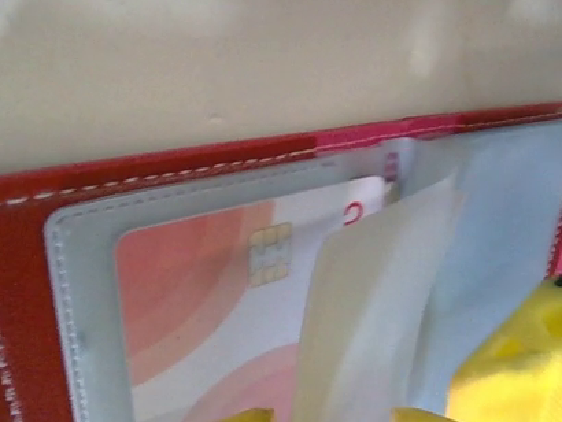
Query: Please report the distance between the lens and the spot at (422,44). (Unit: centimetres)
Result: Depth: 10.9 cm.
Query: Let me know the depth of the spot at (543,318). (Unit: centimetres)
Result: 11.0 cm or so.
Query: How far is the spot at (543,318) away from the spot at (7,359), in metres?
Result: Approximately 0.100 m.
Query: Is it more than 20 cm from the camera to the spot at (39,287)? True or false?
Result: False.
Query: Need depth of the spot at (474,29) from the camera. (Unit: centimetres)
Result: 11.6 cm.
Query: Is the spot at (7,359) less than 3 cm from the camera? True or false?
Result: False.
